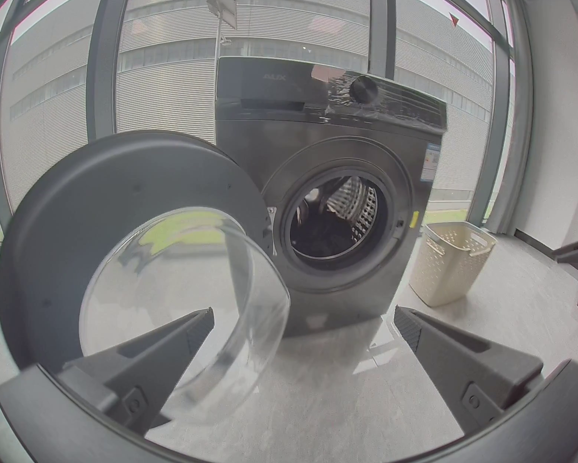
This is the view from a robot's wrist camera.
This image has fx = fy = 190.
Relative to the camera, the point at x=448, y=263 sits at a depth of 25.4 in.
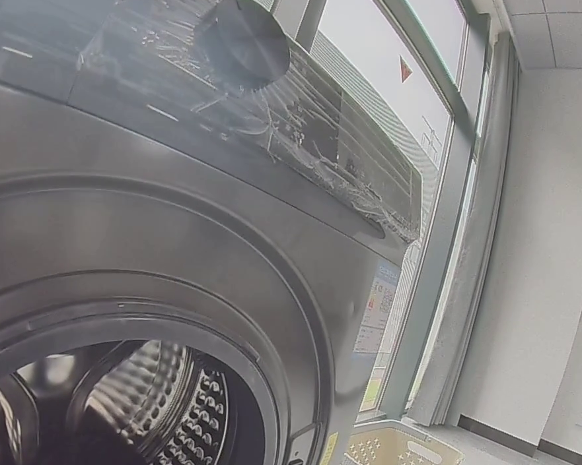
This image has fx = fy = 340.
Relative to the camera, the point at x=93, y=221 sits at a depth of 6.3 in.
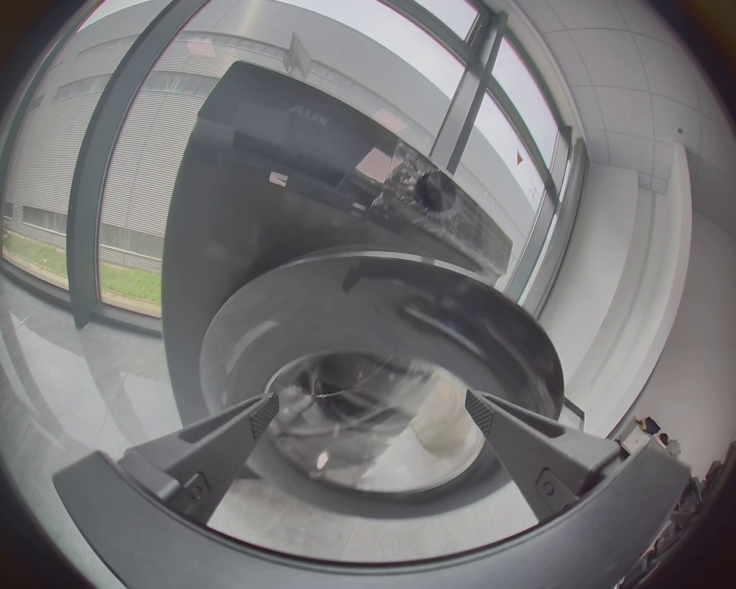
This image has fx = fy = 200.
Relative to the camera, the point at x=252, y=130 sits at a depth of 5.4 in.
